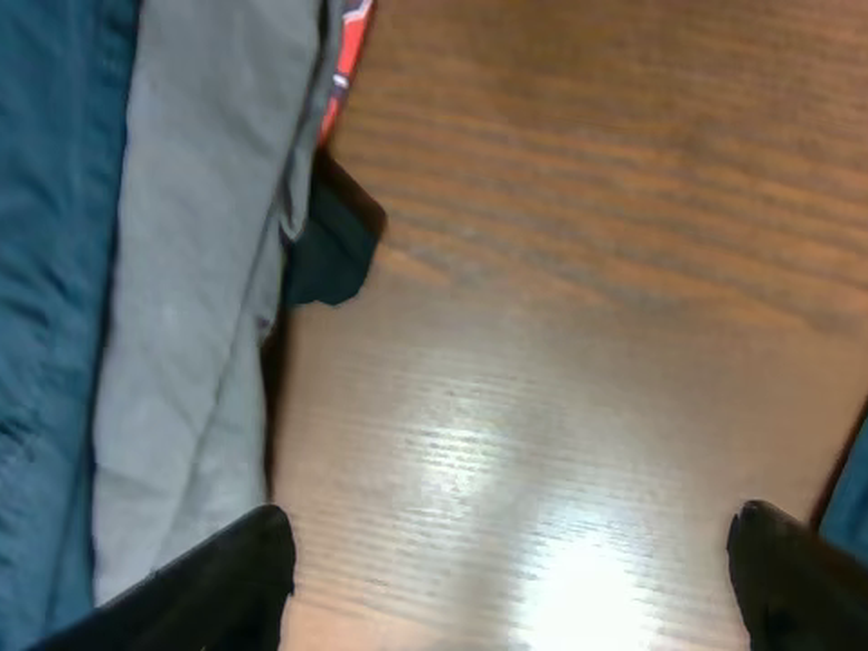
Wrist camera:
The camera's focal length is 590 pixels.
[request] Turning the image 90 degrees counterclockwise, in which half would the blue cloth at (31, 56) land, bottom or top?
[reply] Bottom
[request] Moving the grey cloth at (232, 64) the least distance sideways to touch a side border, which border, left or right, would it touch?
[reply] Left
